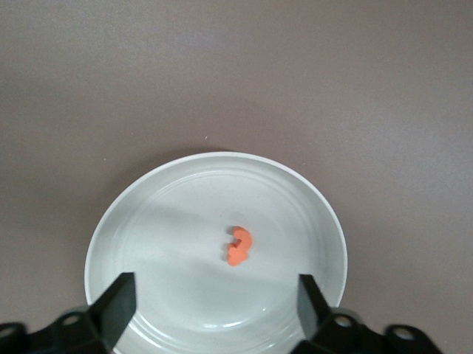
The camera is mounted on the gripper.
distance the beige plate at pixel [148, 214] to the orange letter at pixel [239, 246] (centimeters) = 8
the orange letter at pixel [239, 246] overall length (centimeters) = 3
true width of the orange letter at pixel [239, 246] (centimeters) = 2
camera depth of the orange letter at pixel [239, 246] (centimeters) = 23
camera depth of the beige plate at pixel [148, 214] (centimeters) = 22
